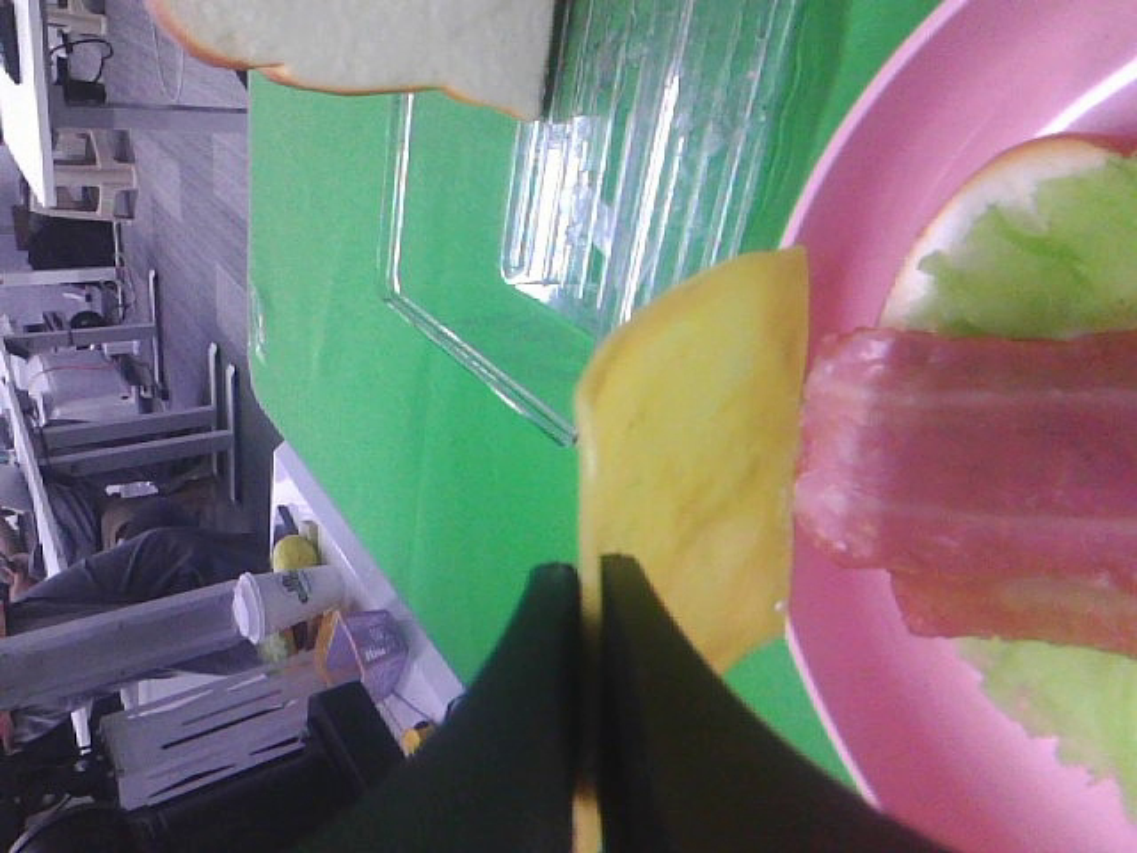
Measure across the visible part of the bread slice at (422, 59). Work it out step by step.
True size ≈ 10.8 cm
Edges: (203, 59), (548, 59)
Size in pixels = 548 - 203 = 345 px
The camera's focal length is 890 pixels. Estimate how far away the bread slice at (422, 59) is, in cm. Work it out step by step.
Depth = focal length · true size / size in pixels = 890 · 10.8 / 345 = 27.9 cm
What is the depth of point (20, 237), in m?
3.578
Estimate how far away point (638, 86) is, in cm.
27.3
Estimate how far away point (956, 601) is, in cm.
16.8
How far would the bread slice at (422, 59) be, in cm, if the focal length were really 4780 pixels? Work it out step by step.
Depth = focal length · true size / size in pixels = 4780 · 10.8 / 345 = 149.6 cm
